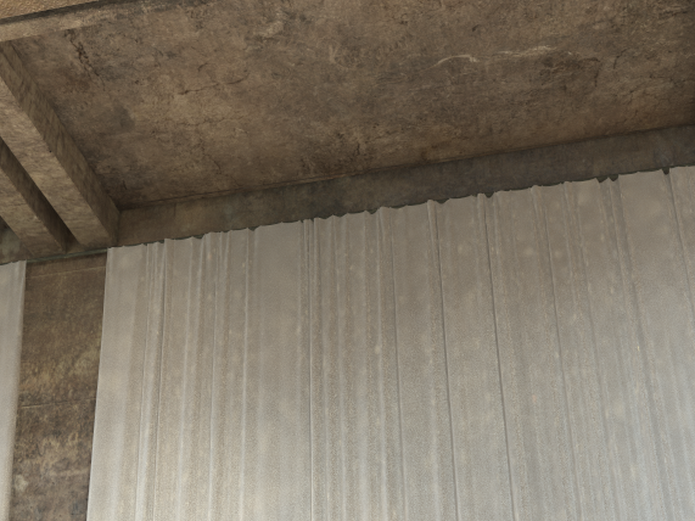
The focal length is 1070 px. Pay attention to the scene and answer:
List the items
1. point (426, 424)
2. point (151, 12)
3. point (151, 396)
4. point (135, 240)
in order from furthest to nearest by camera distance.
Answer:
1. point (135, 240)
2. point (151, 396)
3. point (426, 424)
4. point (151, 12)

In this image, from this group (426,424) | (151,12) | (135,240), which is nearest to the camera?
(151,12)

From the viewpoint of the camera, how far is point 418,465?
36.5 ft

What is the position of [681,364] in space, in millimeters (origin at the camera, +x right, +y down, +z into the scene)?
(3482, 1076, 11187)

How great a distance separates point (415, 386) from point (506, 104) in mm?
3404

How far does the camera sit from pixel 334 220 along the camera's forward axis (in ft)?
42.9

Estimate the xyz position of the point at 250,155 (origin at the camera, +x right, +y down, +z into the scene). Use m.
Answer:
(-1.16, -1.22, 13.24)

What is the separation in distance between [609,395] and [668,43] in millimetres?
3779

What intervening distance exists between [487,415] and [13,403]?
5.60 metres

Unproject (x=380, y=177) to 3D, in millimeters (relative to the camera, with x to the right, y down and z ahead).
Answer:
(401, -988, 13513)

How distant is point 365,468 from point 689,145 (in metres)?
5.38

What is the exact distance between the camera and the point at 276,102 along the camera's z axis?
1252cm

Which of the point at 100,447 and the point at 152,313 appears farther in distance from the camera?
the point at 152,313

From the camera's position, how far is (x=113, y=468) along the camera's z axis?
466 inches

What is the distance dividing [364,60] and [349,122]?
3.18ft

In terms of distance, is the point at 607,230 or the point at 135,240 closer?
the point at 607,230

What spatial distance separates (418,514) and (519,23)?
203 inches

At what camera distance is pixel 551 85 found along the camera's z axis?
12430 mm

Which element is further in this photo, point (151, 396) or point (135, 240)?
point (135, 240)

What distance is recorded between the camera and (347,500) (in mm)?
11032

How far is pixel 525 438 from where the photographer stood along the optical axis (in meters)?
11.1

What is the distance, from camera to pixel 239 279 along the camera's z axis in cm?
1289

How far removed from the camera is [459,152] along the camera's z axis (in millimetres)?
13312
